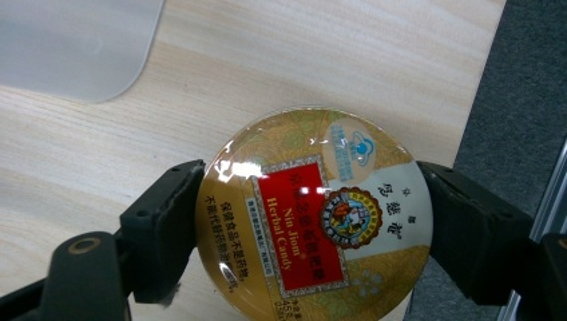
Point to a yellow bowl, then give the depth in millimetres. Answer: not in this picture
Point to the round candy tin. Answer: x=314, y=214
